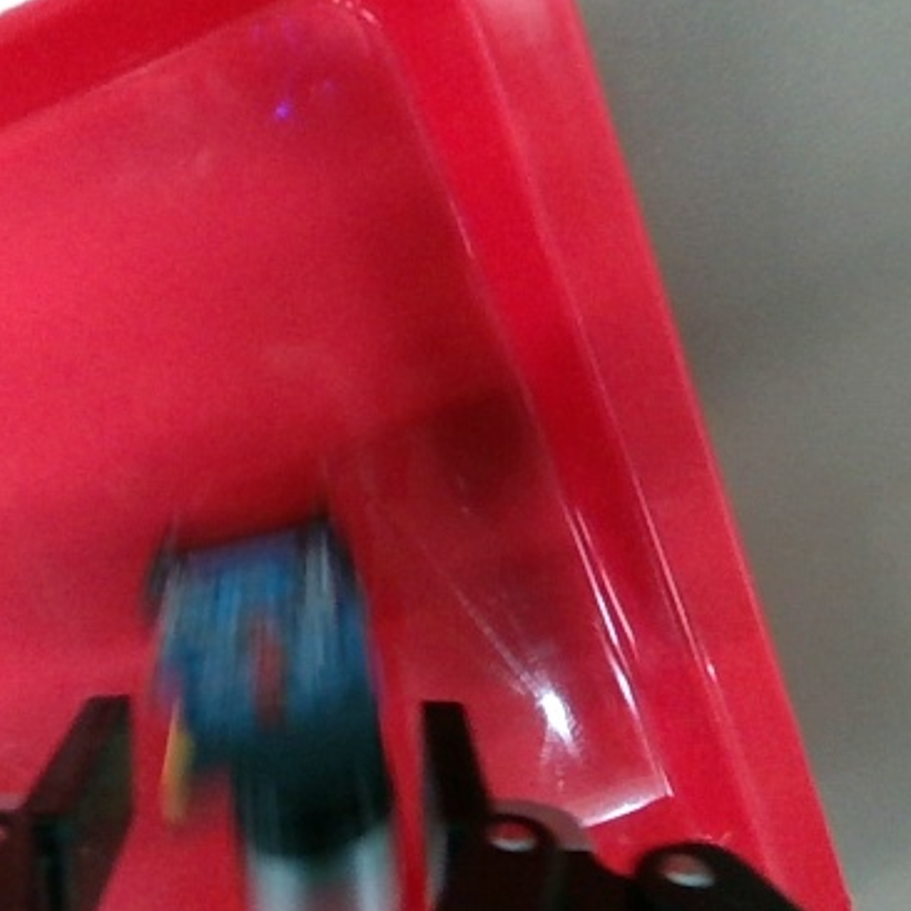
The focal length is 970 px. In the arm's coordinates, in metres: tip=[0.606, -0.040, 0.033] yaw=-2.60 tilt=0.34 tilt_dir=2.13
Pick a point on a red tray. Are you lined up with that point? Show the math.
Red tray: pixel (195, 200)
Spot straight below the gripper: (273, 751)
Gap right in the image ≈ -0.012 m
Gap up in the image ≈ 0.085 m
Image right, in the arm's axes = (cos(yaw), sin(yaw)) = (cos(-2.60), sin(-2.60)) = (-0.857, -0.516)
Image up, in the arm's axes = (-sin(yaw), cos(yaw)) = (0.516, -0.857)
Move = gap right * image right + gap up * image up = -0.012 * (-0.857, -0.516) + 0.085 * (0.516, -0.857) = (0.054, -0.067) m
Target = tip + move = (0.606, -0.040) + (0.054, -0.067) = (0.660, -0.107) m
Distance to move = sqrt(0.054^2 + (-0.067)^2) = 0.086 m
Lined up (within 0.02 m)? 0.086 >= 0.02, so no
